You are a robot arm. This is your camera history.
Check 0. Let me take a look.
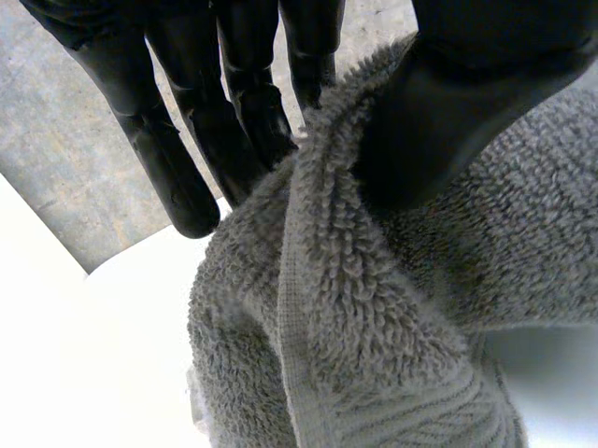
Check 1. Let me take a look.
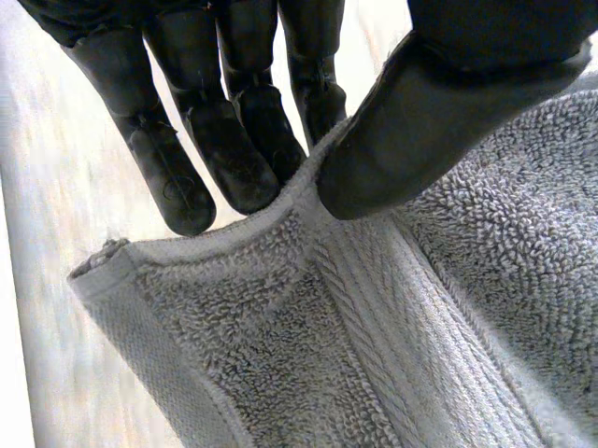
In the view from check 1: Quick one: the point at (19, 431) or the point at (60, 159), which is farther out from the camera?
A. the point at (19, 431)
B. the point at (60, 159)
B
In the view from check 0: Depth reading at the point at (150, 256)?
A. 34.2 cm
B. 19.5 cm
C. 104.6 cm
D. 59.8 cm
D
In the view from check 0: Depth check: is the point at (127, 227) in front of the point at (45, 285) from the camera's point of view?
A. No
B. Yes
A
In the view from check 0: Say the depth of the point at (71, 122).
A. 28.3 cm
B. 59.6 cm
B
